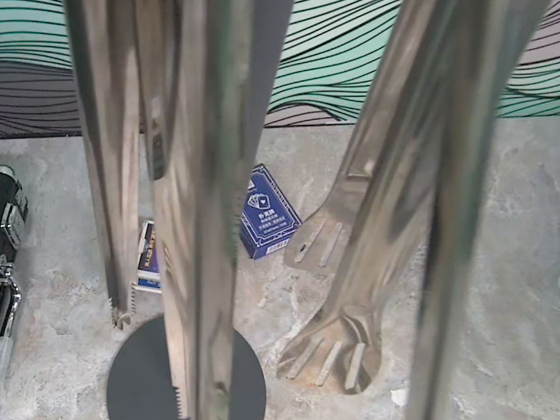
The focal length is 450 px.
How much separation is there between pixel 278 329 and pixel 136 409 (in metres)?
0.152

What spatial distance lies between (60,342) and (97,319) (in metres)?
0.040

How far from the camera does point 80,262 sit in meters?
0.429

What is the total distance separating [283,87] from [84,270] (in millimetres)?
310

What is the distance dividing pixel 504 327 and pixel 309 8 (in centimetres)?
35.6

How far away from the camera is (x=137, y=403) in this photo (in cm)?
36.3

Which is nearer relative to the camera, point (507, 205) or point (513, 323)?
point (513, 323)

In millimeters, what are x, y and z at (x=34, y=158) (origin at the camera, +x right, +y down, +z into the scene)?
(-290, -57, 488)

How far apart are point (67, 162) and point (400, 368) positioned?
411 millimetres

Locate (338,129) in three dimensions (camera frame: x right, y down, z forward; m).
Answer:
(0.063, -0.088, 0.589)

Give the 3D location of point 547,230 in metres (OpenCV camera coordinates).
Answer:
(0.280, 0.027, 0.557)

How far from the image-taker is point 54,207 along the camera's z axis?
1.503 feet

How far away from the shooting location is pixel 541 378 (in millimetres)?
456

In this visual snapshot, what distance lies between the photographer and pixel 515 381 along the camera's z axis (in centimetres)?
44.9

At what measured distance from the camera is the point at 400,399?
0.419 meters

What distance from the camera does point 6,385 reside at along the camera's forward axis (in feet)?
1.146

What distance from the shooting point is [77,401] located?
0.358 metres

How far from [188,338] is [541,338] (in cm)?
48.3

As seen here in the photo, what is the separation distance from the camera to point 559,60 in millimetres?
623
